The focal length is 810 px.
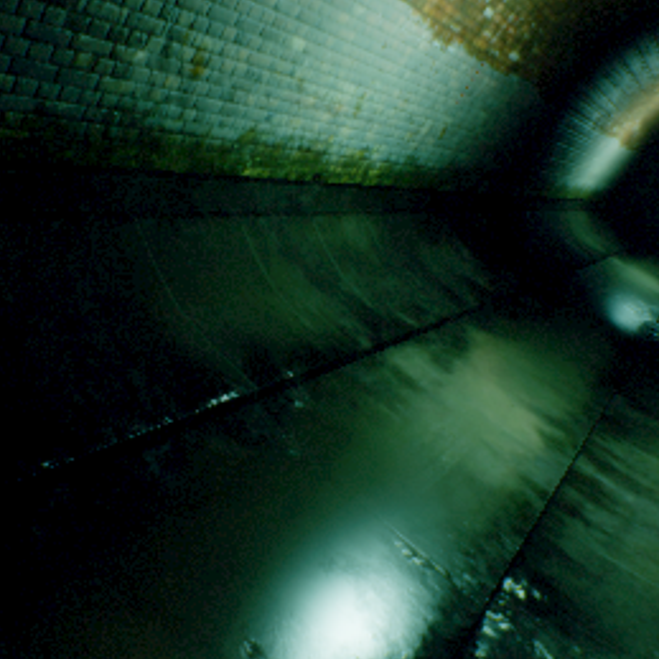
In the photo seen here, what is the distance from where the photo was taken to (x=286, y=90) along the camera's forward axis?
588cm

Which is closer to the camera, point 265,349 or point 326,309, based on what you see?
point 265,349

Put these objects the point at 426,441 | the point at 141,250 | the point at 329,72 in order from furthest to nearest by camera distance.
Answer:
the point at 329,72
the point at 426,441
the point at 141,250

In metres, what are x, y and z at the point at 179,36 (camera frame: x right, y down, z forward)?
(-0.86, -1.67, 4.51)

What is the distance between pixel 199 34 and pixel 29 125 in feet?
4.02

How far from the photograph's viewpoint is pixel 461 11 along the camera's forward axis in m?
7.49

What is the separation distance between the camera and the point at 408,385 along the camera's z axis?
21.0 ft

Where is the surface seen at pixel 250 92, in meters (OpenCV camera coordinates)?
(-0.56, -1.63, 5.50)

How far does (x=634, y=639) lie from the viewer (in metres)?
4.52

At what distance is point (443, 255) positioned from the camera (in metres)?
9.94

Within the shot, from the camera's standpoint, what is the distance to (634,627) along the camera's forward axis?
4.64m

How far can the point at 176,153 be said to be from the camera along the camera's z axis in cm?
524

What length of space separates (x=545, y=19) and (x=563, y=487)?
584 cm

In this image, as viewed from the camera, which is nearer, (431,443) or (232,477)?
(232,477)

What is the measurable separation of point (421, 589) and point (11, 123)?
309 cm

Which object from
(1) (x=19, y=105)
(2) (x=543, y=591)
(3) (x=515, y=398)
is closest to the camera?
(1) (x=19, y=105)

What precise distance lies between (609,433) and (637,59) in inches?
358

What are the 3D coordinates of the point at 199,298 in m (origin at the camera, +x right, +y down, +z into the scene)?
(-0.84, -0.20, 5.13)

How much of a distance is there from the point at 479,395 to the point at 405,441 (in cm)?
173

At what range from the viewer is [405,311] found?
7513 mm

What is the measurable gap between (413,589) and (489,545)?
96 cm

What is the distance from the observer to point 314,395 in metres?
5.36

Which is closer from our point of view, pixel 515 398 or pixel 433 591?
pixel 433 591
